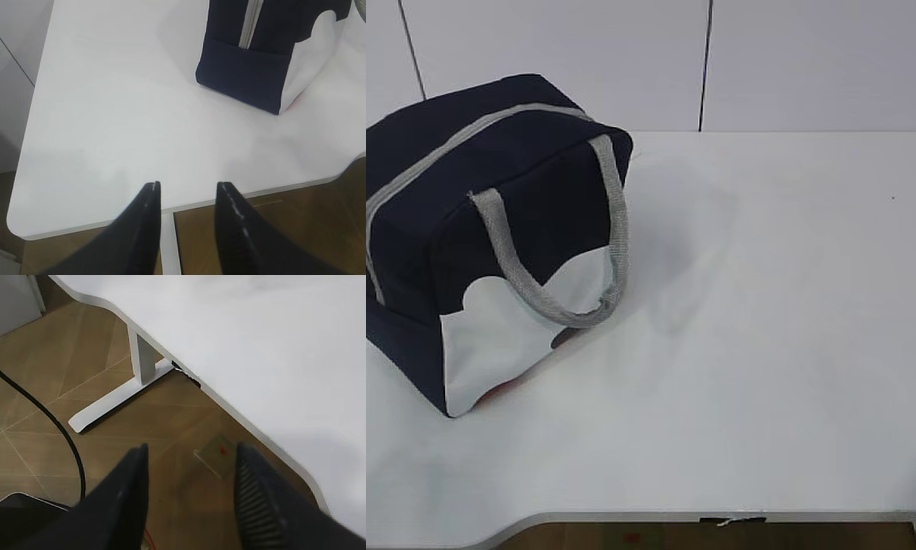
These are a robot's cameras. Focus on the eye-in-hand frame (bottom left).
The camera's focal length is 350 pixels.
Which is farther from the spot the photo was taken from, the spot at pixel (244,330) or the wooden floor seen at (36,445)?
The wooden floor seen at (36,445).
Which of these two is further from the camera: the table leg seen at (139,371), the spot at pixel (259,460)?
The table leg seen at (139,371).
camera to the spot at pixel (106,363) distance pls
Around 140.2 centimeters.
